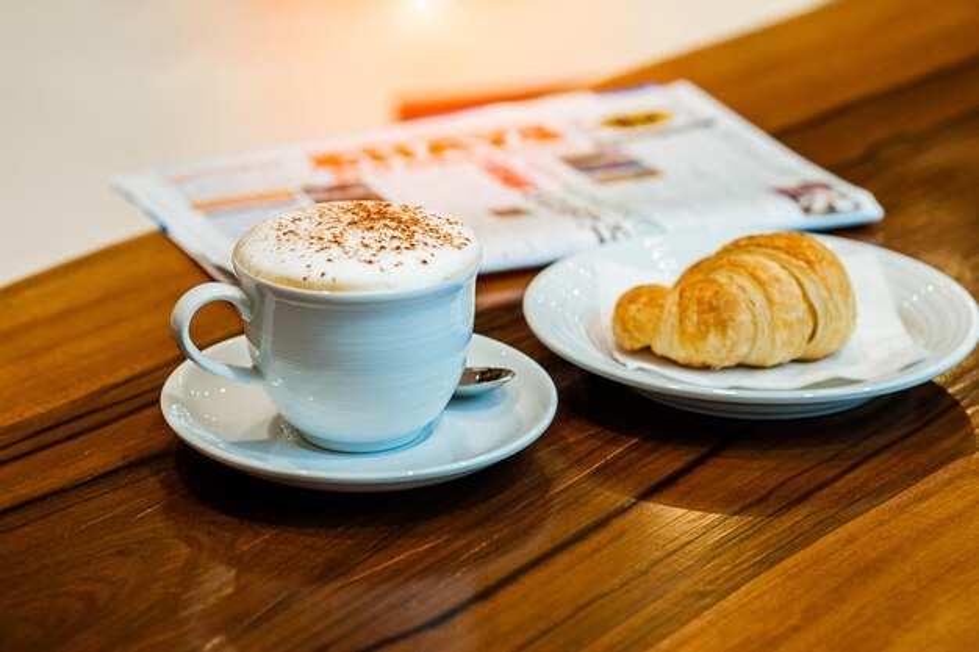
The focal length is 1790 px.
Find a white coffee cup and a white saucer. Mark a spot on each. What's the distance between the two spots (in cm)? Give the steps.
White coffee cup: pixel (346, 354), depth: about 62.9 cm
White saucer: pixel (310, 466), depth: about 64.7 cm
Difference across the image: about 4.3 cm
Depth difference = 64.7 - 62.9 = 1.8 cm
Distance = sqrt(difference across the image^2 + depth difference^2) = sqrt(4.3^2 + 1.8^2) = 4.7 cm
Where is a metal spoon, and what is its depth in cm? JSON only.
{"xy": [482, 380], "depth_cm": 70.1}
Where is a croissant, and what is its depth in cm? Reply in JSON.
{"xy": [745, 305], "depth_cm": 73.5}
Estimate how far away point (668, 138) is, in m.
1.051
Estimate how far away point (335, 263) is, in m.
0.620
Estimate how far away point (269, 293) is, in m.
0.624
